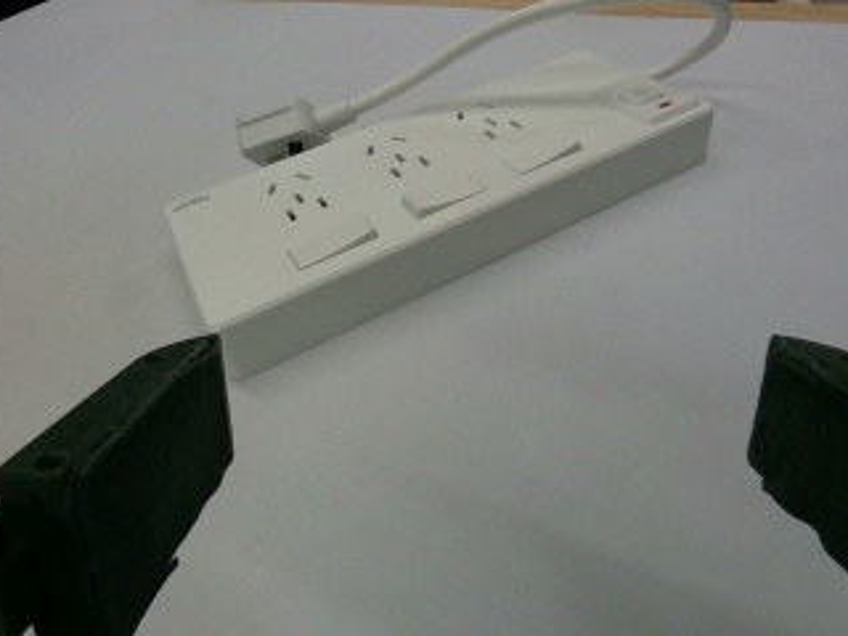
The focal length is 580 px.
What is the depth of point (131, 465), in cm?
6.7
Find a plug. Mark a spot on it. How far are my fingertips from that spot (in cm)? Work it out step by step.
Where the fingertips would meet: pixel (481, 351), depth ≈ 11.2 cm
Plug: pixel (290, 128), depth ≈ 24.8 cm
Ahead = object depth − fingertip depth = 24.8 − 11.2 = 13.6 cm
Right of the fingertips ≈ -7.2 cm
Down from the fingertips ≈ -8.8 cm
Total distance = √(ahead² + right² + down²) = √(13.6² + (-7.2)² + (-8.8)²) = 17.7 cm
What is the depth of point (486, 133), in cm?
23.7
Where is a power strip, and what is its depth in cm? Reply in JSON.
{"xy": [321, 239], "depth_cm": 19.8}
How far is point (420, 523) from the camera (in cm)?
14.8
